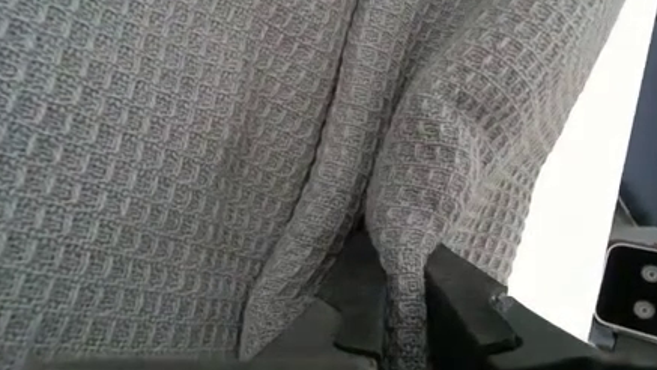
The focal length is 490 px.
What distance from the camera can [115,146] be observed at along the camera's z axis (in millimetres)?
92

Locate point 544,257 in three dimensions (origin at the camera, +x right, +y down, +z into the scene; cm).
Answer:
(8.7, 2.9, 19.3)

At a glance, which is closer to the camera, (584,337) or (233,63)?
(233,63)

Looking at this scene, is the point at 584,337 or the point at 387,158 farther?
the point at 584,337

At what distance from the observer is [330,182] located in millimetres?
106

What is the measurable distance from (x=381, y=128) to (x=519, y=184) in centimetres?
3.3

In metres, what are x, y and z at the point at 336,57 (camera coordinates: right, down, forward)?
(0.002, -0.031, 0.120)

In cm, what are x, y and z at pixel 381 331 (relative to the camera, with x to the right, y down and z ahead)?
(0.7, 1.9, 6.3)

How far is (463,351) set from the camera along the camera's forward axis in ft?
0.209

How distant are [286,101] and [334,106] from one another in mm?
12

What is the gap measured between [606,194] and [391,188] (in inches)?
7.57

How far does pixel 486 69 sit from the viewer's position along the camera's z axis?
94mm

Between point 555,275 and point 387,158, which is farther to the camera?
point 555,275

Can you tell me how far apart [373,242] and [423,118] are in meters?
0.025

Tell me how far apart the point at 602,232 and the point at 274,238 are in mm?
187

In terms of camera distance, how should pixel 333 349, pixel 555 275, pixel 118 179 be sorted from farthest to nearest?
pixel 555 275
pixel 118 179
pixel 333 349

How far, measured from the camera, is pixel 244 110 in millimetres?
110

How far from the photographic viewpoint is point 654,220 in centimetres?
135.2

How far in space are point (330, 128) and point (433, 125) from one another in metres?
0.028

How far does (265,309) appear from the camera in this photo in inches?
4.14

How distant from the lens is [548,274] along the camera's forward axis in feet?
0.639

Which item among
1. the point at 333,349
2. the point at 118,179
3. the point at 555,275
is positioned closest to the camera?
the point at 333,349

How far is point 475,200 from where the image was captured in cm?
9.8
